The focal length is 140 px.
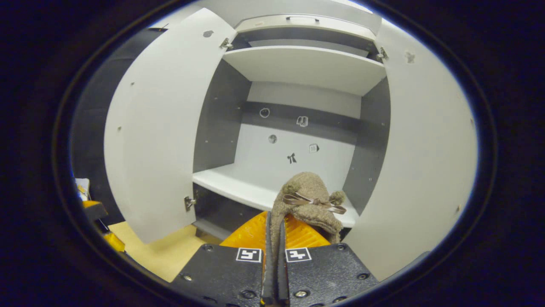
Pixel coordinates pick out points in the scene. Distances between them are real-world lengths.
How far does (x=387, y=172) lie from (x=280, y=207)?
0.22 metres

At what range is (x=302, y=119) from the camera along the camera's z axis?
51.4cm

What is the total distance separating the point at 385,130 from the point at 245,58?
0.47 meters

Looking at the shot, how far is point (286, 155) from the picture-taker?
1.794 ft

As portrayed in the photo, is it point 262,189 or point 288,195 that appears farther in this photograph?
point 262,189

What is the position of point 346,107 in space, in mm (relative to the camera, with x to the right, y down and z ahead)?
(293, -226, 455)

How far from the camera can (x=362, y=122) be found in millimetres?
400

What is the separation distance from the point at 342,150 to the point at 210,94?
51.5 cm

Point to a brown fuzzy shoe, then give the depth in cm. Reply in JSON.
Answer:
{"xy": [307, 204], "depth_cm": 12.6}

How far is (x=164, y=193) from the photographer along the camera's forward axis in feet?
0.85

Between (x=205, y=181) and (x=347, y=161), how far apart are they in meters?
0.50

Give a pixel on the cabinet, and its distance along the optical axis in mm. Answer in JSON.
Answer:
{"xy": [298, 68], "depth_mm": 355}

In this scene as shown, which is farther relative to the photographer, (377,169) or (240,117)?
(240,117)

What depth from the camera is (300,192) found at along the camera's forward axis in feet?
0.48

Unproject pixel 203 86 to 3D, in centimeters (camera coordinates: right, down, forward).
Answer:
(-20.1, -23.0, 30.4)

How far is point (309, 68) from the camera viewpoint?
13.55 inches

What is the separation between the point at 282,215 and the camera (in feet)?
0.41

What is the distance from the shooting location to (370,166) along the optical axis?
0.29 metres

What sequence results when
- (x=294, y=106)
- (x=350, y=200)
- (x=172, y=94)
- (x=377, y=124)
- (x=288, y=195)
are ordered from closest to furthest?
(x=288, y=195)
(x=172, y=94)
(x=377, y=124)
(x=350, y=200)
(x=294, y=106)

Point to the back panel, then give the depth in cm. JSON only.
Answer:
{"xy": [289, 149], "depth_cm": 54.1}
